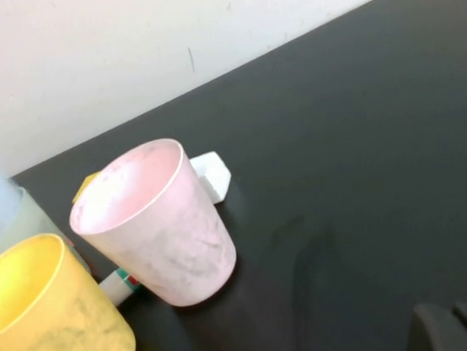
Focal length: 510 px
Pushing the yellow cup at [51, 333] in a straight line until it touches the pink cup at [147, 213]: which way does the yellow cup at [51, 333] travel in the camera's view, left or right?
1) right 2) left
1) right

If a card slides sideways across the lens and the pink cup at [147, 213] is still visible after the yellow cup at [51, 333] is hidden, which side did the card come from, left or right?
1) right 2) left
2) left

